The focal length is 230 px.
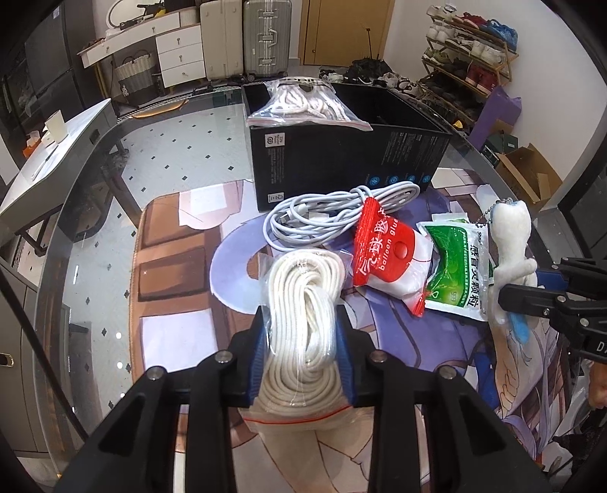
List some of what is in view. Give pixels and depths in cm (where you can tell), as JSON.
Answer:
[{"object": "green sachet", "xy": [455, 266], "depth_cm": 14.8}, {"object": "bagged rope", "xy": [304, 102]}, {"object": "black open box", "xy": [342, 159], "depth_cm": 16.2}, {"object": "coiled grey-white cable", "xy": [323, 220]}]

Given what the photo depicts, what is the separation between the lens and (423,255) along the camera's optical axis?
0.145m

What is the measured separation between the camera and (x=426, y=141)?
0.162 m

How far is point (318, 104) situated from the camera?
5.45 inches

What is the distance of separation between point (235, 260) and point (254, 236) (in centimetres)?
2.4

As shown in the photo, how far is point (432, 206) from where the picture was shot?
0.212 m

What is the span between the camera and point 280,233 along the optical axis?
0.161 meters

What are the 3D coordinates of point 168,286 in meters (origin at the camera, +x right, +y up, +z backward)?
(-0.097, -0.025, -0.147)

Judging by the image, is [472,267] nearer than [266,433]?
No

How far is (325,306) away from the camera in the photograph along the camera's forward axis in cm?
11.4

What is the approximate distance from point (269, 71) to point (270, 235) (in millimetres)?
1844

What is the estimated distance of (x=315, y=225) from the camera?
0.158 metres

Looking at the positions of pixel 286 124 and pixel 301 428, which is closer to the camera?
pixel 301 428

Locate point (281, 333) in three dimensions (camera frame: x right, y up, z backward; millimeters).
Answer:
(-10, -39, -106)

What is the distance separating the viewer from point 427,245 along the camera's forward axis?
0.487ft

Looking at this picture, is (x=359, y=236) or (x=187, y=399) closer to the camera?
(x=187, y=399)

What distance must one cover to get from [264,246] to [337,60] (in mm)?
2532

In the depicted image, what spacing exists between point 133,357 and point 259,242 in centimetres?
12.8
